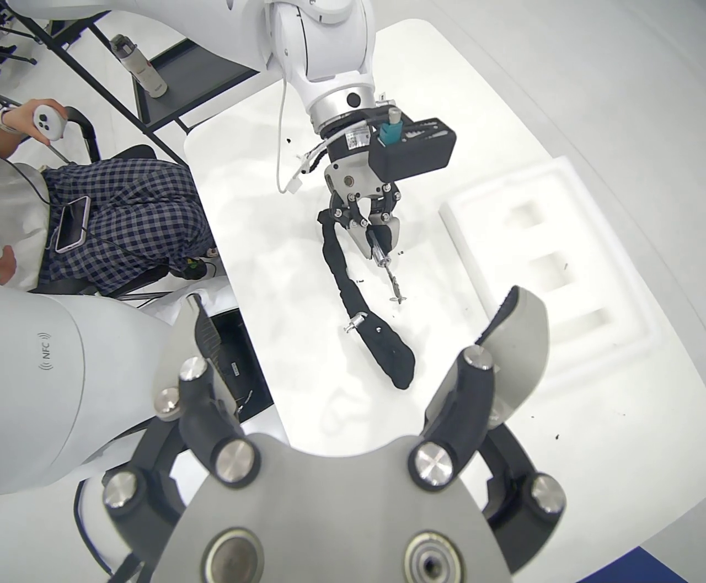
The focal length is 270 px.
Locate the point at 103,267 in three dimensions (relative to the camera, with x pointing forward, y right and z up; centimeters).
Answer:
(60.7, -57.9, 3.5)

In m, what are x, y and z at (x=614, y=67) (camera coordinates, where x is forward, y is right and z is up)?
(1.087, 1.287, 1.028)

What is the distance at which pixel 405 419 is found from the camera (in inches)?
15.54

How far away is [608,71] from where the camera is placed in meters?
1.087

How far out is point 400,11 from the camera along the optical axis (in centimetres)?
132.4

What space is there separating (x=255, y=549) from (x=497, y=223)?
46.1cm

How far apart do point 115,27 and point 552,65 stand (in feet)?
9.511

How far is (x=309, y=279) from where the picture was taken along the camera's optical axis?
1.516 ft

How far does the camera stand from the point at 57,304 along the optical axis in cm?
29.1

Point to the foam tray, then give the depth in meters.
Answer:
[578,187], 0.392 meters

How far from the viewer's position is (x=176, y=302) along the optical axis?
76.7 centimetres

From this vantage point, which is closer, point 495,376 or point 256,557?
point 256,557

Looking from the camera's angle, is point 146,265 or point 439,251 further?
point 146,265

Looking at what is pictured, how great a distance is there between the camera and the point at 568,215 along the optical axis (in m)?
0.390

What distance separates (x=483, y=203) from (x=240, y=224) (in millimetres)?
431

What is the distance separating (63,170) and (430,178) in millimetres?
943

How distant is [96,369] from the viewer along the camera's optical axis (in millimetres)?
286

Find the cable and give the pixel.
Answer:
[345,287]

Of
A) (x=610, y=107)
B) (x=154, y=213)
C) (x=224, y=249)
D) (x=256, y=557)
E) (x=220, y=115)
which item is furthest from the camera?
(x=610, y=107)
